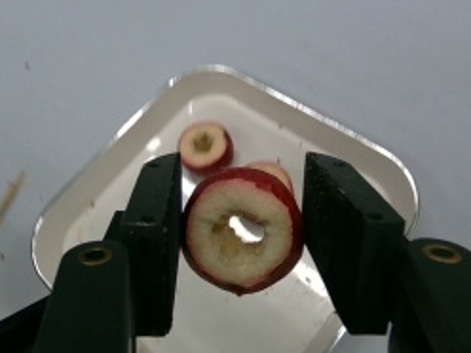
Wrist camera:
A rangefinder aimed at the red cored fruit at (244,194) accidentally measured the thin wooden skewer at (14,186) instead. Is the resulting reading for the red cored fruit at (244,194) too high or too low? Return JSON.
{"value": "too high"}
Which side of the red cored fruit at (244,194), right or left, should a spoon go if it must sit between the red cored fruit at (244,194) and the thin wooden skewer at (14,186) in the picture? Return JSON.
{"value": "left"}
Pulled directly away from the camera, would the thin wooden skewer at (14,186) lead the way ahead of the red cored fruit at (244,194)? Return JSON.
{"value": "yes"}
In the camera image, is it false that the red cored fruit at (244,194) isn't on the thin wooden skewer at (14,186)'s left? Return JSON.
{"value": "no"}
